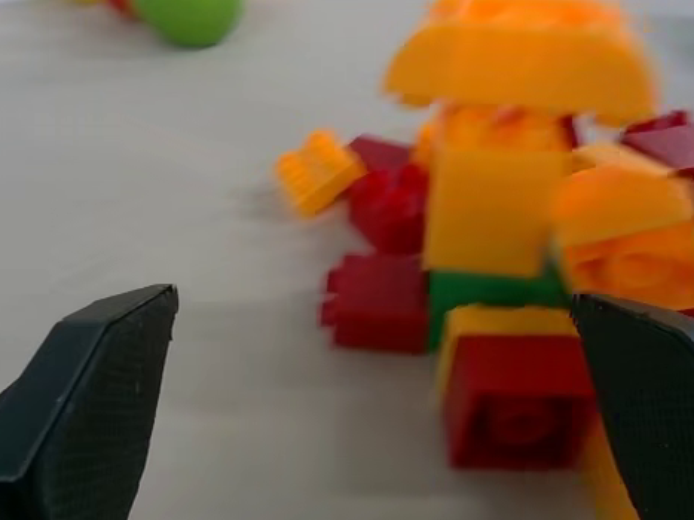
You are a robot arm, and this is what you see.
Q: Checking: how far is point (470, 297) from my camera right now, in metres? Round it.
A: The depth is 0.16 metres.
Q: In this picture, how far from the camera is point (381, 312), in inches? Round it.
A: The depth is 7 inches.
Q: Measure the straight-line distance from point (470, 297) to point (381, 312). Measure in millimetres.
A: approx 26 millimetres
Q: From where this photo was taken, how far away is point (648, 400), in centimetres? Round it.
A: It's 8 centimetres away.
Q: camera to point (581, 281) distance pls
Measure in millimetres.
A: It's roughly 139 millimetres from the lens.
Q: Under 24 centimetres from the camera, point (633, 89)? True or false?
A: true
